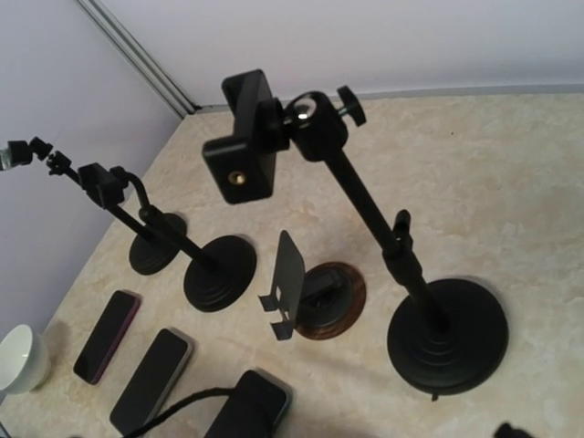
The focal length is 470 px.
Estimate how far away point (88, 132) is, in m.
0.871
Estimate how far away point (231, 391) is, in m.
0.497
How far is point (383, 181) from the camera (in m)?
0.572
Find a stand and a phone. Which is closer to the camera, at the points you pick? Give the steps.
Stand: pixel (319, 301), depth ≈ 49.6 cm
Phone: pixel (114, 321), depth ≈ 67.1 cm
Depths: 49.6 < 67.1
Closer to the camera: stand
